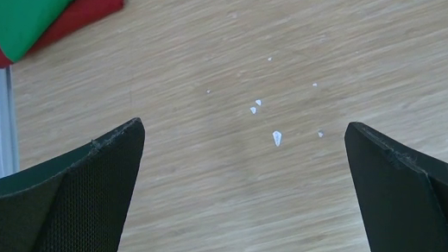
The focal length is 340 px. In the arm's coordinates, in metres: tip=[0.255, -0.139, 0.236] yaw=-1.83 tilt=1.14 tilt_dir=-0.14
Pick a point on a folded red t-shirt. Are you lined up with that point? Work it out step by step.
Folded red t-shirt: pixel (91, 11)
Going straight down, the gripper lands at: (301, 156)
Error right in the image ~ -0.261 m
Error up in the image ~ 0.186 m
Image right, in the arm's axes = (cos(yaw), sin(yaw)) = (cos(-1.83), sin(-1.83)) = (-0.256, -0.967)
Image up, in the arm's axes = (-sin(yaw), cos(yaw)) = (0.967, -0.256)
Move = error right * image right + error up * image up = -0.261 * (-0.256, -0.967) + 0.186 * (0.967, -0.256) = (0.247, 0.205) m
Goal = tip + move = (0.255, -0.139) + (0.247, 0.205) = (0.502, 0.066) m
Distance to move = sqrt(0.247**2 + 0.205**2) = 0.321 m
Lined up (within 0.02 m)? 0.321 >= 0.02, so no
